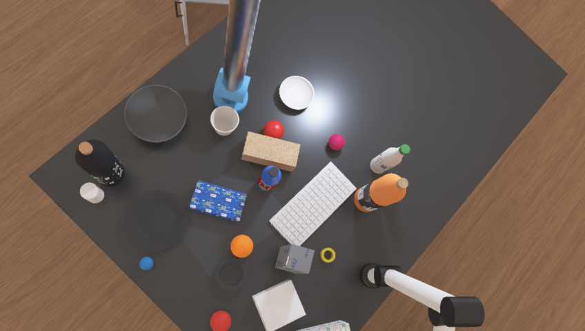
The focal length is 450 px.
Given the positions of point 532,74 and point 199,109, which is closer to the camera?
point 199,109

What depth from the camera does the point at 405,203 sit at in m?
1.590

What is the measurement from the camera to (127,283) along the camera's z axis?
2.199 m

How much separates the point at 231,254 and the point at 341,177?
456mm

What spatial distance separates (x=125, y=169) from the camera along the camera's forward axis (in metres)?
1.438

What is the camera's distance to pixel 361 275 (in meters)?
1.482

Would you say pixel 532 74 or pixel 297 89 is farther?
pixel 532 74

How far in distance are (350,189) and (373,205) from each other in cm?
13.1

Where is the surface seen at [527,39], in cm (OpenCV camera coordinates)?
(97.3, -52.1, 185.2)

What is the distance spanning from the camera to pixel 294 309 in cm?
137.1

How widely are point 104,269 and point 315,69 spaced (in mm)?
1437

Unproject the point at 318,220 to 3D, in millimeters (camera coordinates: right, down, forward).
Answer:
(87, 184, 1502)

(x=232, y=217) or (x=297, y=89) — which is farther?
(x=297, y=89)

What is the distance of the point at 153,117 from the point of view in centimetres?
148.9

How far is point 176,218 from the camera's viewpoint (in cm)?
142.6

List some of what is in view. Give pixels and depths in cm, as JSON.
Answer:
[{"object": "ball", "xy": [336, 142], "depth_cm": 153.5}, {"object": "box", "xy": [294, 258], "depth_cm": 126.9}]

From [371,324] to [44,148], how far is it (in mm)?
1921

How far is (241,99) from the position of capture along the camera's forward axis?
1428 mm
